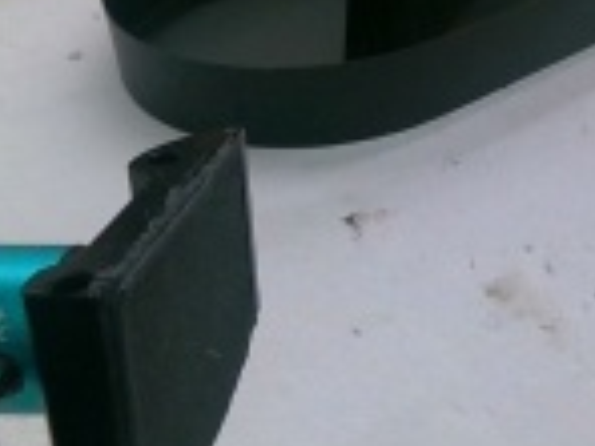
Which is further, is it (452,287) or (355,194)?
(355,194)

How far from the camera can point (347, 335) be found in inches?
8.83

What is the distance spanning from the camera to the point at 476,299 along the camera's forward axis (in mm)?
227

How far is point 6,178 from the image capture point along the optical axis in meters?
0.30

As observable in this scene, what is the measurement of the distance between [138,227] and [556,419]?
13.7cm

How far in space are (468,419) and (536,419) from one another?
0.61 inches

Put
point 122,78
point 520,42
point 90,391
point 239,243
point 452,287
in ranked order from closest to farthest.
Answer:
point 90,391
point 239,243
point 452,287
point 520,42
point 122,78

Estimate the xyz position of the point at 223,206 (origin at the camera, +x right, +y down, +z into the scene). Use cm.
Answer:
(-0.8, -0.2, 10.1)

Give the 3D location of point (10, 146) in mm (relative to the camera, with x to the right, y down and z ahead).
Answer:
(-94, -26, 313)

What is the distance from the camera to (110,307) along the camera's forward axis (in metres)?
0.08

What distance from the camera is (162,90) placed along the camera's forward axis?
0.30 m

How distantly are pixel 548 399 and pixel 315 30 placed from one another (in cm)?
20.0

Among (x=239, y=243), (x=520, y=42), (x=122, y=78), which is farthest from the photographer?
(x=122, y=78)

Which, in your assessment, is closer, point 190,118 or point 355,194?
point 355,194

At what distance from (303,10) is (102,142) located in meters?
0.11

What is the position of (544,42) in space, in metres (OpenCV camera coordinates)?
(0.089, -0.065, 0.302)

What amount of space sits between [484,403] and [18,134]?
0.637 ft

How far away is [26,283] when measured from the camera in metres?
0.08

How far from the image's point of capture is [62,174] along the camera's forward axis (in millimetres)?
296

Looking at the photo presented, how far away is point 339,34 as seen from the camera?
0.35 meters

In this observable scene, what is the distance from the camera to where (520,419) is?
0.20 m
